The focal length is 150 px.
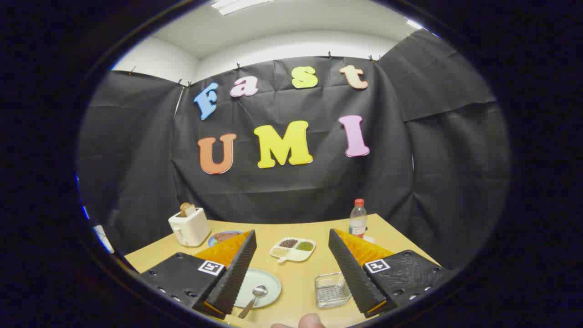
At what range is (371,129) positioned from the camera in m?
0.86

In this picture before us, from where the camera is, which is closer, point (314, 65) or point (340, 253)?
point (340, 253)

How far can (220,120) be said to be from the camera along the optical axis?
96.1cm

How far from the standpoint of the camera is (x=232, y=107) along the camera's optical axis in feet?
3.13

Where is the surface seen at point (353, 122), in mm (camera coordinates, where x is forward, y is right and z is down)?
(876, 379, -334)

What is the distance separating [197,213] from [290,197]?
21.88 inches

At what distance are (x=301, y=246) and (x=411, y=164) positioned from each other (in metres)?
0.94

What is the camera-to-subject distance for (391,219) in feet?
2.70

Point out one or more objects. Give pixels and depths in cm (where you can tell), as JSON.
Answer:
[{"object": "small plate", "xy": [222, 237], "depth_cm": 52.1}, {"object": "wire cutlery holder", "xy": [331, 289]}, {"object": "metal spoon", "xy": [258, 293]}, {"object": "white toaster", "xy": [188, 226], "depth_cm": 43.3}, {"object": "pale green plate", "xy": [269, 279]}, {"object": "water bottle", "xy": [358, 219]}]

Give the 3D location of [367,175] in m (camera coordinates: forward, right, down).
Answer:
(0.865, 0.461, 0.061)

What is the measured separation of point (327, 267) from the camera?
350 millimetres

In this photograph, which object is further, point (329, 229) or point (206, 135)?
point (206, 135)

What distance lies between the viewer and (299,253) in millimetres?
446

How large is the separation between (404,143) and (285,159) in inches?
33.33

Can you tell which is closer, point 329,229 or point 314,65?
point 329,229

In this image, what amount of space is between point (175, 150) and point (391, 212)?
1.81 metres

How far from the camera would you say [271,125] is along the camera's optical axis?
0.93 m

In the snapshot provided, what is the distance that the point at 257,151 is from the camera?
0.93 m
